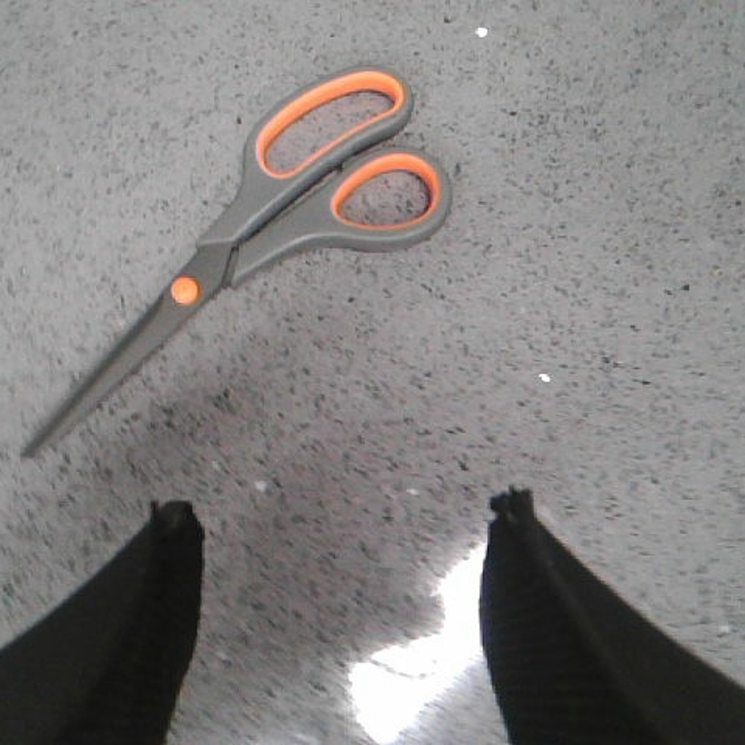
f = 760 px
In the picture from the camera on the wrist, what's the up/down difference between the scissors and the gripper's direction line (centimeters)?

up: 1.0 centimetres

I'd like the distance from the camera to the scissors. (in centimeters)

29.6 centimetres

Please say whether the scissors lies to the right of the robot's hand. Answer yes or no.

no

